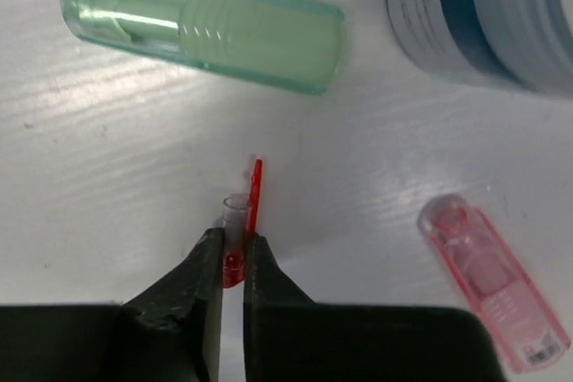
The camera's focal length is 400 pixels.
**Question:** How wide should I open the fingers to get around the red pen cap @ [525, 329]? Tell me briefly.
**Answer:** 0.024 m wide.

